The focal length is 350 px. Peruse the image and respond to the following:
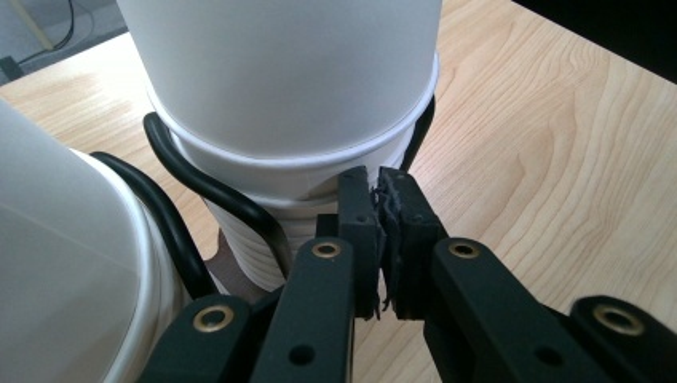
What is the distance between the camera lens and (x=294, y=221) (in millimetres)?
107

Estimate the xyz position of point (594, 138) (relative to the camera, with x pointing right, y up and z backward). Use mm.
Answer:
(221, 46, -296)

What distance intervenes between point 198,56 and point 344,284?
0.186ft

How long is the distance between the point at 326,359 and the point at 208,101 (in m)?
0.07

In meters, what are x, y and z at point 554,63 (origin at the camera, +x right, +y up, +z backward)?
(0.218, 0.130, -0.347)

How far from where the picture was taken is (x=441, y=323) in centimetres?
7.3

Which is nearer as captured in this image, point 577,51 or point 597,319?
point 597,319

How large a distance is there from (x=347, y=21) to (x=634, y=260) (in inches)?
10.92

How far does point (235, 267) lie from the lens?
0.710ft

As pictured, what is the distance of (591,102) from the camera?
31.9 centimetres

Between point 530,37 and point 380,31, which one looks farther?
point 530,37

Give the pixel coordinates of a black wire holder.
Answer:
[216, 195]

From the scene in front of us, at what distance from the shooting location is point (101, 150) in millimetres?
260

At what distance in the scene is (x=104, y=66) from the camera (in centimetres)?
30.6

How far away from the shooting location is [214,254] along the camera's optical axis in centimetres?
22.4

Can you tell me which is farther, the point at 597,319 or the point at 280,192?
the point at 280,192

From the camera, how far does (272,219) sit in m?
0.11

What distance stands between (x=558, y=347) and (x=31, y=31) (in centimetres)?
184.7
